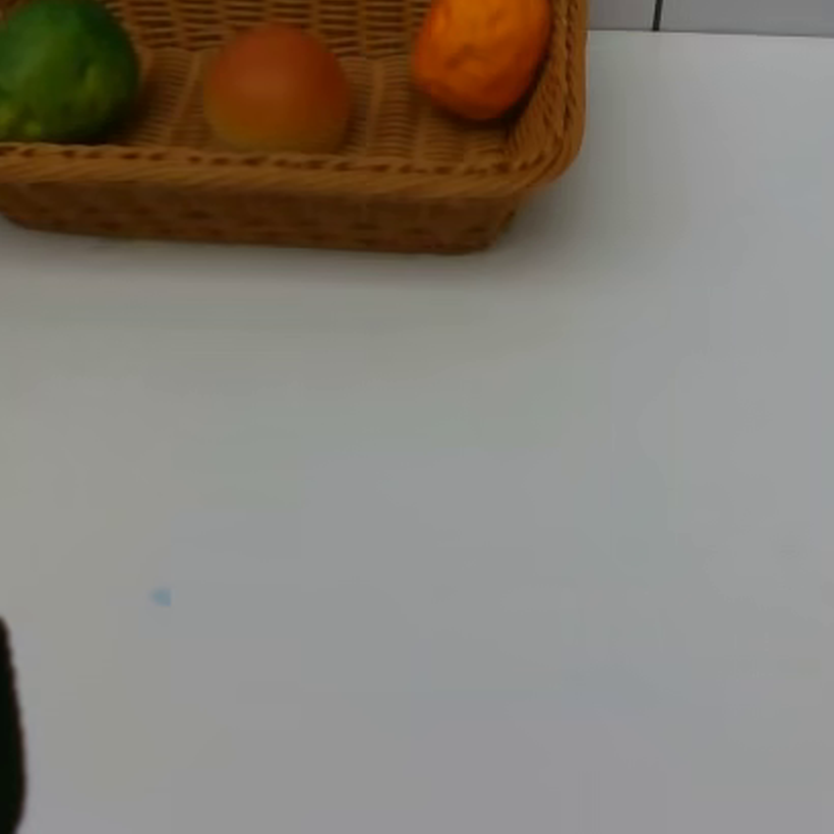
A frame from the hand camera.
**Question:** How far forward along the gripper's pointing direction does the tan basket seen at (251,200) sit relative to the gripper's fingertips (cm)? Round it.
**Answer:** 41

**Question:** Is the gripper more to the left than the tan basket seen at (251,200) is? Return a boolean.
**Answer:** false

